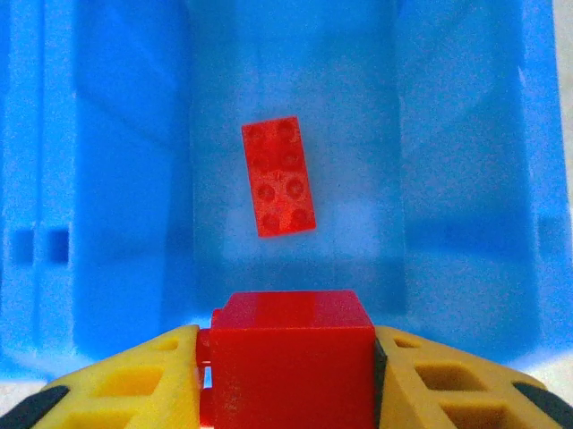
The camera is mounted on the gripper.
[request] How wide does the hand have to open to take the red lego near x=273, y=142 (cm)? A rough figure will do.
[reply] approx. 3 centimeters
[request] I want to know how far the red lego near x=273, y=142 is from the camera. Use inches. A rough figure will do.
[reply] approx. 8 inches
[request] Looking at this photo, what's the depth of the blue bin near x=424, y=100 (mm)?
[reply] approx. 174 millimeters
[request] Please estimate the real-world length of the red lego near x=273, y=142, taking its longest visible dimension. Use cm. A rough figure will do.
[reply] approx. 6 centimeters
